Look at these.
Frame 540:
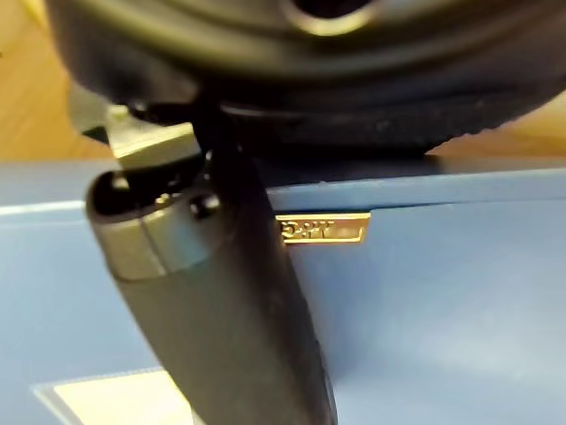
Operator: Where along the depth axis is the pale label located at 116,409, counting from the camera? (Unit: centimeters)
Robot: 13.4 centimetres
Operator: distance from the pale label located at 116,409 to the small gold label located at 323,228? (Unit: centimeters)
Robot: 13.2 centimetres
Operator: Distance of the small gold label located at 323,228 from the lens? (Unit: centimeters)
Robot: 9.0 centimetres
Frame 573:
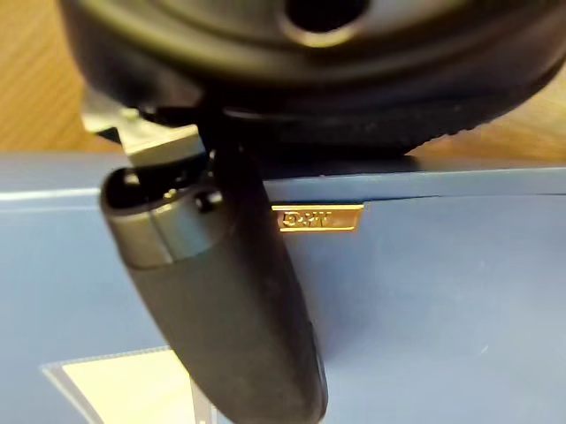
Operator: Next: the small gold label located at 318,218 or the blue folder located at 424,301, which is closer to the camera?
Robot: the small gold label
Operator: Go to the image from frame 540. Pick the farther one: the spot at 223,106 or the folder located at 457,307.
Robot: the folder located at 457,307
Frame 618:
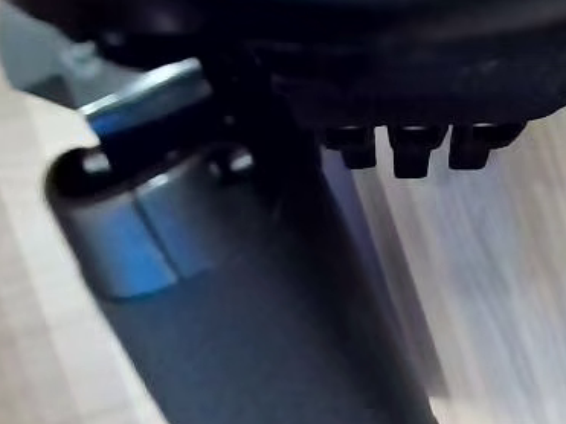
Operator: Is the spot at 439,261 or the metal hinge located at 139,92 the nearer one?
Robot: the metal hinge located at 139,92
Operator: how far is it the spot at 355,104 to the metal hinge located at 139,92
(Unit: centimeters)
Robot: 2.8 centimetres
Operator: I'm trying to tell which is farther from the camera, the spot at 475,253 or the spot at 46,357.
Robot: the spot at 46,357
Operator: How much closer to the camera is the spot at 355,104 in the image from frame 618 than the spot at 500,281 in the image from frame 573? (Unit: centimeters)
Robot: 5.3 centimetres
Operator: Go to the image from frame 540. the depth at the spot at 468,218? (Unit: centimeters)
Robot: 9.2 centimetres
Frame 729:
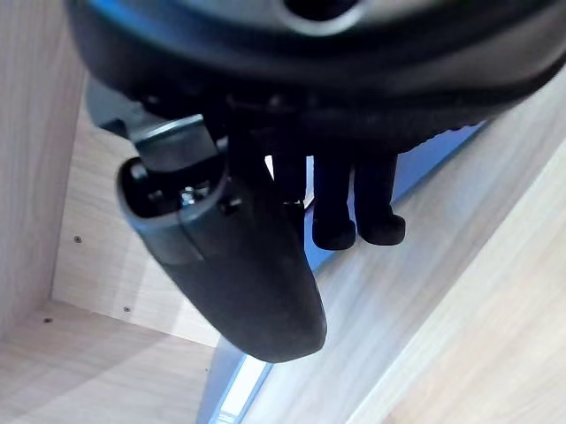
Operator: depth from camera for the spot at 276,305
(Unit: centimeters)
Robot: 7.0 centimetres
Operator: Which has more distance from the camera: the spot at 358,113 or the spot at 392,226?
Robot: the spot at 392,226
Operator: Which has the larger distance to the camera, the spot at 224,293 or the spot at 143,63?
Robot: the spot at 224,293
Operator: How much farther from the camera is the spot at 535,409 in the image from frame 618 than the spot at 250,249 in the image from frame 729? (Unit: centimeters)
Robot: 21.1 centimetres
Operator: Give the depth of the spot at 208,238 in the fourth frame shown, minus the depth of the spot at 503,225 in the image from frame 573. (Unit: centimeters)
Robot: -3.7 centimetres
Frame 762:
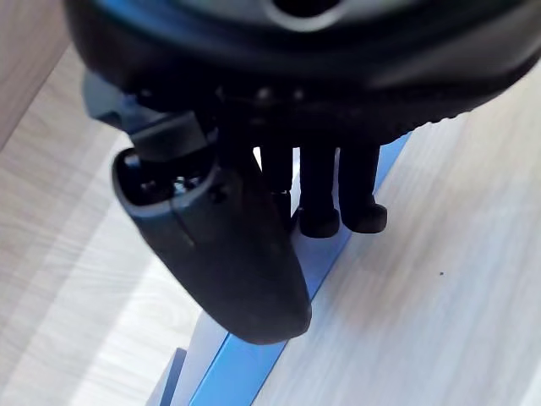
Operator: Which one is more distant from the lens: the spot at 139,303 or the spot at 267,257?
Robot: the spot at 139,303
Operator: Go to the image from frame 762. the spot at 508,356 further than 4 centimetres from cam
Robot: yes
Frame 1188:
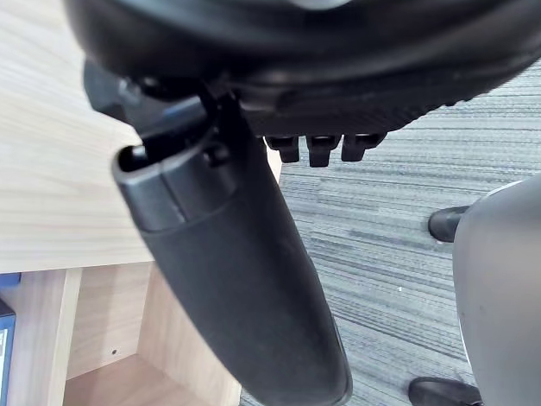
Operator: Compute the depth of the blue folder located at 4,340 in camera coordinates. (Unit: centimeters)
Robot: 37.6 centimetres
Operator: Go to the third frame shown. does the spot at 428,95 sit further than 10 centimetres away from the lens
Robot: no
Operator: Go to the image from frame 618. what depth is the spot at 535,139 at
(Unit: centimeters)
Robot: 20.0 centimetres
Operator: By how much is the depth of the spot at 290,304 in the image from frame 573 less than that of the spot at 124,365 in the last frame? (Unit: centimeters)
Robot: 66.3 centimetres
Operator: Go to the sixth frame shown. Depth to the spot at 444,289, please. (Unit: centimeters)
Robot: 50.5 centimetres
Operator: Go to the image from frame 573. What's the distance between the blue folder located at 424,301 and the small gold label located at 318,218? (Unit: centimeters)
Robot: 7.9 centimetres
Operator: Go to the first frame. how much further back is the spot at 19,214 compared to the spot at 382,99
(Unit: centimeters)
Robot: 2.2 centimetres
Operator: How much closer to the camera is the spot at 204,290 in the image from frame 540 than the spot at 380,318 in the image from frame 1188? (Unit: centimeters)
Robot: 49.0 centimetres
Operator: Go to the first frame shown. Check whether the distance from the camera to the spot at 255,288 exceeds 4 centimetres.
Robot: yes
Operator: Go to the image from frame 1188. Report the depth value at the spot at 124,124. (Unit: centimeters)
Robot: 32.8 centimetres
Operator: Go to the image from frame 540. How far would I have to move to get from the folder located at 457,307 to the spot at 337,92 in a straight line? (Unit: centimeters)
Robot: 9.4 centimetres
